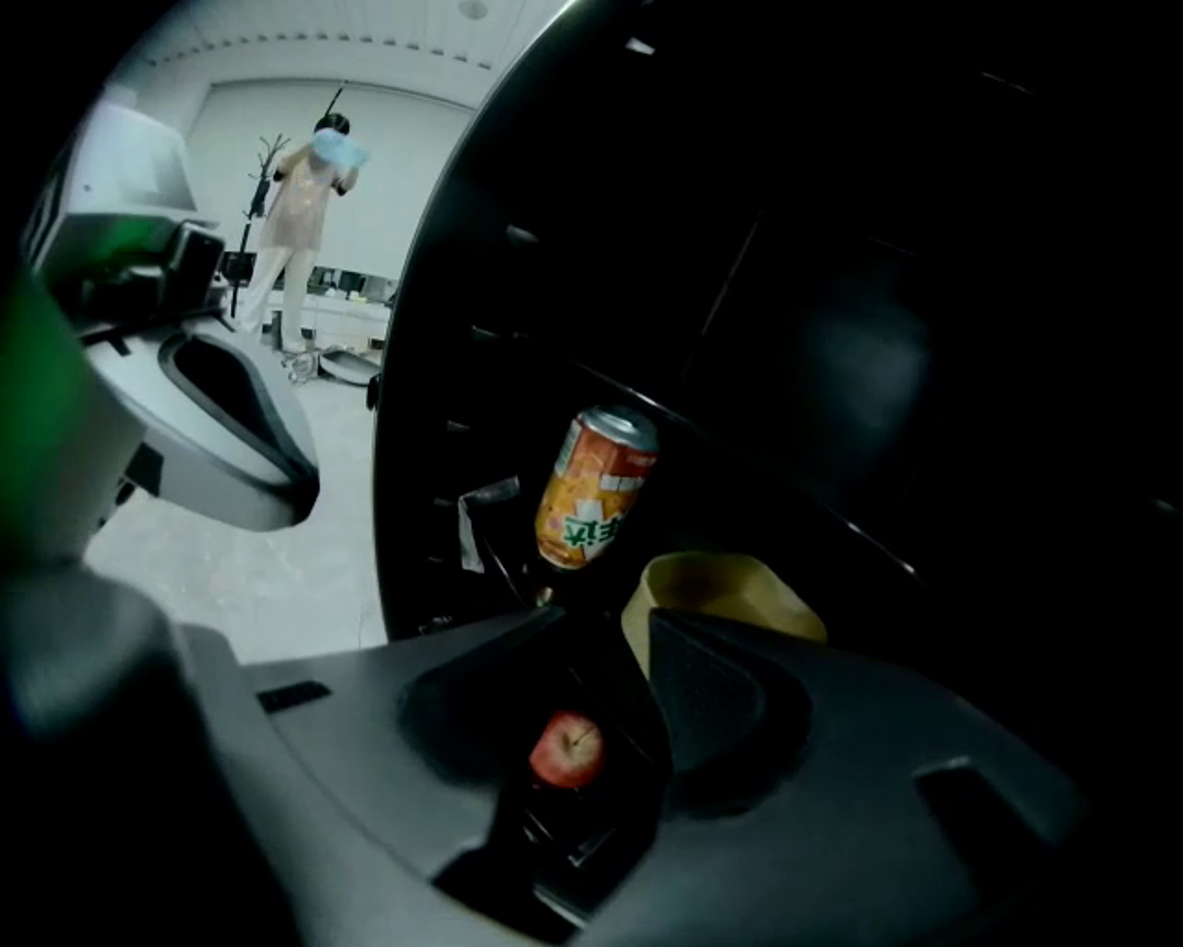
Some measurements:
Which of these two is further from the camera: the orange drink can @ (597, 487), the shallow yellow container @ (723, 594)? shallow yellow container
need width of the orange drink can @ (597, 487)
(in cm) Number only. 5.8
